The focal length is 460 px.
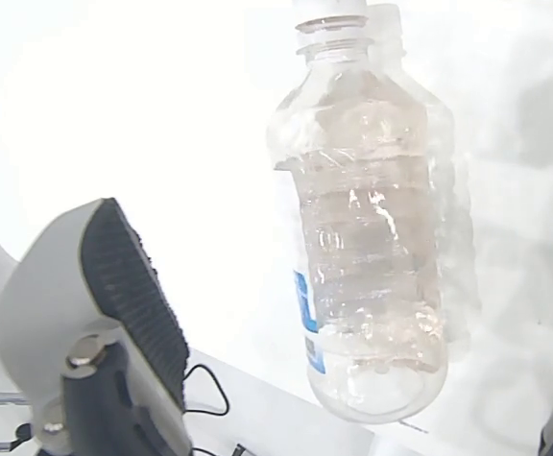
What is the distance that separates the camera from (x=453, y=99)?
0.19 meters

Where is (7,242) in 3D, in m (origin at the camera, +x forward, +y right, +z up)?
(0.396, -0.209, -0.011)

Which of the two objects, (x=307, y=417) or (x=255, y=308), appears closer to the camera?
(x=255, y=308)

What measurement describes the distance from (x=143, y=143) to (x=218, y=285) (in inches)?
3.87

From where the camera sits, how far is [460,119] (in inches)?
7.66

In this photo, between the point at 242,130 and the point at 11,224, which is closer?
the point at 242,130

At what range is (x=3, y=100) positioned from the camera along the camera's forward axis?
34.3cm

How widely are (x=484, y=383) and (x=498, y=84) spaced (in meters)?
0.16

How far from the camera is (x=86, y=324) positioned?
0.308ft

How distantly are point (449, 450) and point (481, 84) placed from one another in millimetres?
213

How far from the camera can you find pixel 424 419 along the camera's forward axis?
26.3 centimetres

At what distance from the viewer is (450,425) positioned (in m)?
0.26

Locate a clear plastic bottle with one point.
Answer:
(366, 241)

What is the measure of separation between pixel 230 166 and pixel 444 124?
0.12 metres

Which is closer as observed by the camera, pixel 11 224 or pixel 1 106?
pixel 1 106

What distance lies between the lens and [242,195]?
0.27m

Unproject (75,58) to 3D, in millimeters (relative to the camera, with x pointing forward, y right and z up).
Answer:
(297, -121, 103)

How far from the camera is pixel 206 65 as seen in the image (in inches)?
9.94
